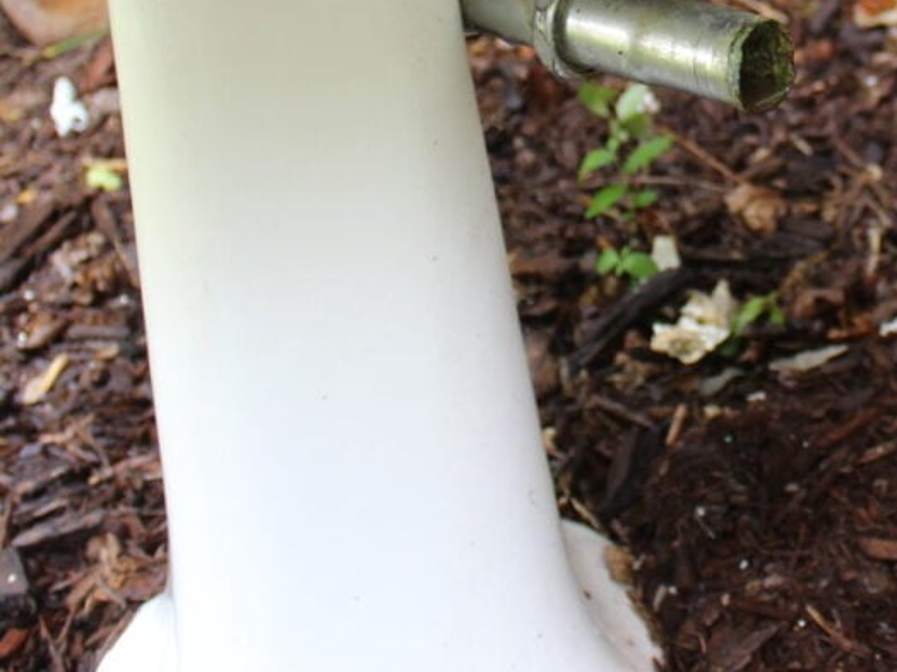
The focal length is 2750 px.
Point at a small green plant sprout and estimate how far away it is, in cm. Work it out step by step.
Pixel: (622, 173)
Edges: (620, 88), (627, 279)
Size in the image = √((627 - 620)² + (279 - 88)²) = 191 px
True size ≈ 11.5 cm
Distance = focal length × true size / size in the image = 2750 × 11.5 / 191 = 165.6 cm
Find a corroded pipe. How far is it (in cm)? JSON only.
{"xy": [615, 23], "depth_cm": 111.4}
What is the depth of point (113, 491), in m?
1.416
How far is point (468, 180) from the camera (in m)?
1.150
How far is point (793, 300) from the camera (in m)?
1.518
